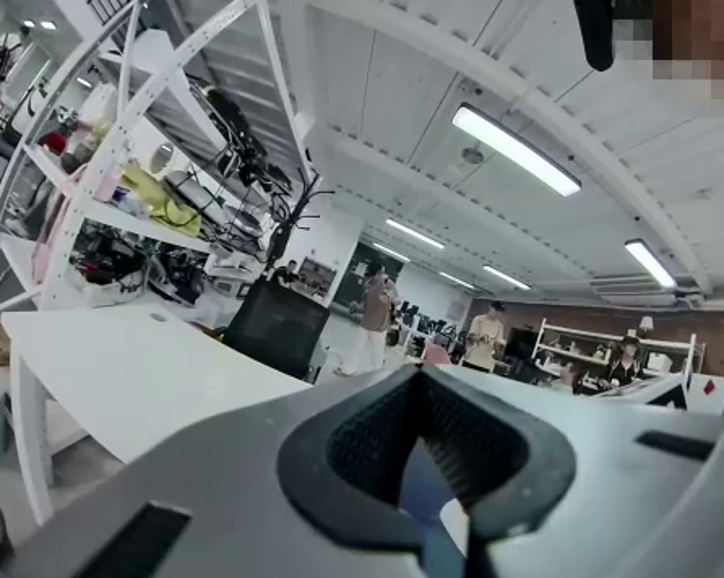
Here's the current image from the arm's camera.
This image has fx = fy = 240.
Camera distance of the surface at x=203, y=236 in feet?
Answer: 3.9ft
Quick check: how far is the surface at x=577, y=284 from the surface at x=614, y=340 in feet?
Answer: 4.2ft
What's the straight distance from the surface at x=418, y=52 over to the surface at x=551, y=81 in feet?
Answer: 3.4ft
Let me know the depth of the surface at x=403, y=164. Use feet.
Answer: 9.9ft
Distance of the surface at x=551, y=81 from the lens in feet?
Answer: 3.2ft
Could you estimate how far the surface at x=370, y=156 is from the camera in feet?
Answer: 9.9ft
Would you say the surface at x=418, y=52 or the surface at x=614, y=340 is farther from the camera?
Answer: the surface at x=614, y=340
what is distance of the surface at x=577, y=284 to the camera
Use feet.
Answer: 11.7ft
